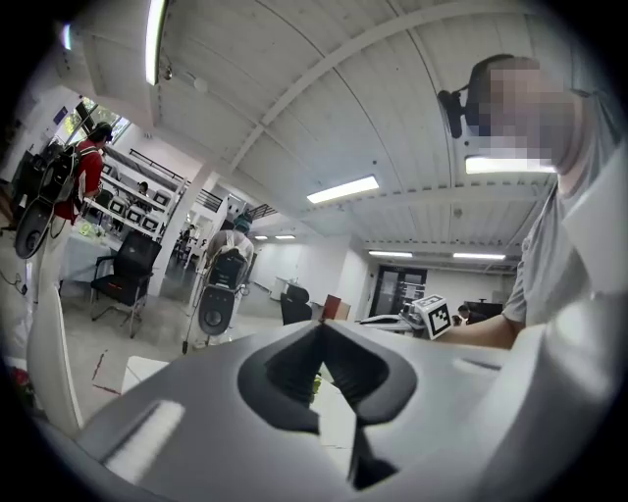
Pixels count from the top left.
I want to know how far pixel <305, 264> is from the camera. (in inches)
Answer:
186.3 inches
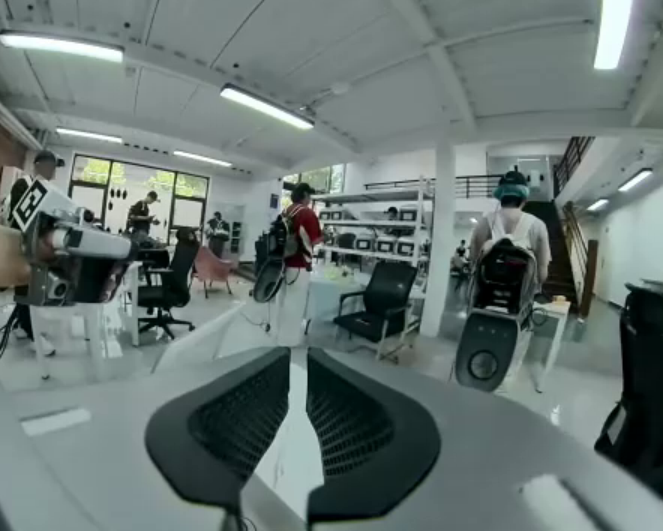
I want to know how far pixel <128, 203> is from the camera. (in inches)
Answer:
157.4 inches
